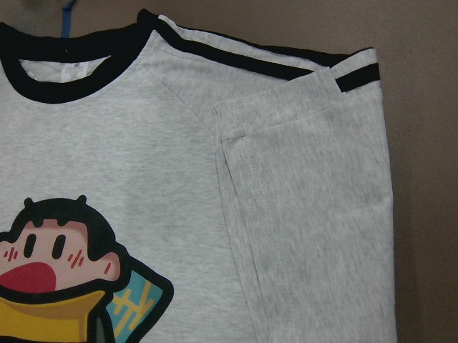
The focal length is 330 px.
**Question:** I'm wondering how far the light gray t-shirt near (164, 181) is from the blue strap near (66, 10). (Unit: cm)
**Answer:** 21.9

